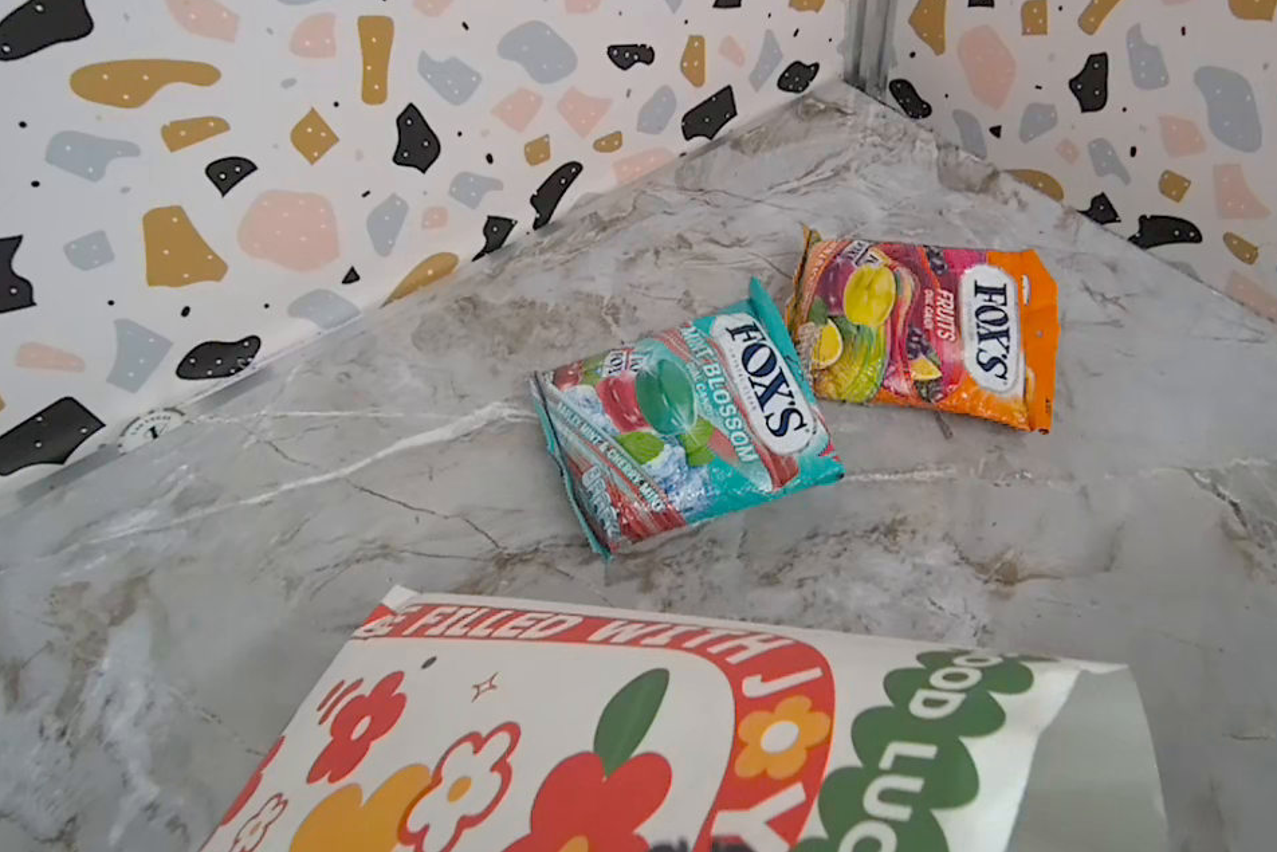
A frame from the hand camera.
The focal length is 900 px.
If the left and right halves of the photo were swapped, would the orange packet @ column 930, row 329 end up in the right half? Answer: no
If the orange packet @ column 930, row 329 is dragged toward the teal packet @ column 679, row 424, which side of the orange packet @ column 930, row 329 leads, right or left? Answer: left
